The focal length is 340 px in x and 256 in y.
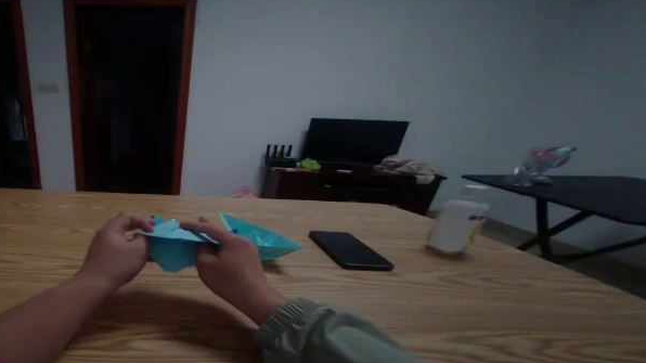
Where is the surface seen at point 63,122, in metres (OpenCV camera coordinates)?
(-1.721, -0.626, 2.021)

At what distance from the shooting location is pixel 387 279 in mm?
567

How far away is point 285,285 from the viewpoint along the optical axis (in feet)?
1.573

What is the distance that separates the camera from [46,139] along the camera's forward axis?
2.022 m

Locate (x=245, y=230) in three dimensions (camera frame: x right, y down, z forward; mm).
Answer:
(-114, 102, 563)

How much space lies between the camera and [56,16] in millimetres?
1888

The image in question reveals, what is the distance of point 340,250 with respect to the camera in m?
0.643

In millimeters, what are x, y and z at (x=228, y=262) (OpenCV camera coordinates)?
(-85, 105, 332)

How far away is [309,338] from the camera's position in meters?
0.286

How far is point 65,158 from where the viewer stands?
205.4 centimetres

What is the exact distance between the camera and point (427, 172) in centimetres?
297.9

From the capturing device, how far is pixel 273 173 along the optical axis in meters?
2.668
